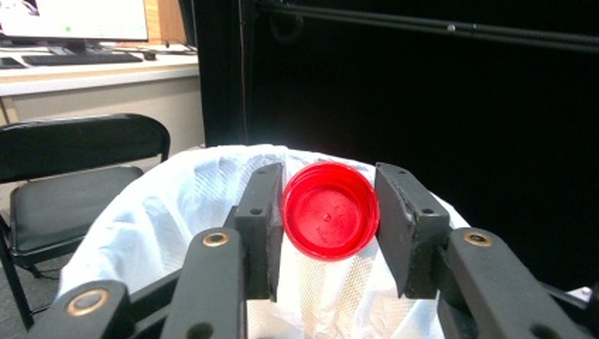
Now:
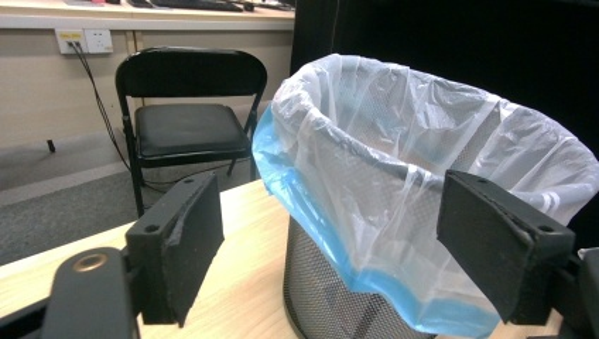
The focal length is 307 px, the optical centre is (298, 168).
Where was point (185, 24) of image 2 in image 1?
[71, 83]
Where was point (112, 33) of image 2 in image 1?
out of view
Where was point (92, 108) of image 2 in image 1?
out of view
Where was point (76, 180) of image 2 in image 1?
out of view
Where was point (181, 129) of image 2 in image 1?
[75, 206]
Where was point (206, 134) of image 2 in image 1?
hidden
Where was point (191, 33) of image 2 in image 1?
[81, 91]
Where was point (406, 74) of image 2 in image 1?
[285, 157]
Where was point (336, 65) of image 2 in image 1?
[186, 170]
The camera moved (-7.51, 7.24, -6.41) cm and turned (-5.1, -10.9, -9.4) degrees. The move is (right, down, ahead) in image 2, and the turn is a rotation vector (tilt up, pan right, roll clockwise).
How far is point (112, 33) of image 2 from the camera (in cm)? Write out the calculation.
In image 1: out of view, so can't triangulate
Estimated depth ≈ 116.9 cm
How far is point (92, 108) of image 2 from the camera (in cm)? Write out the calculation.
In image 1: out of view, so can't triangulate
Estimated depth ≈ 124.3 cm
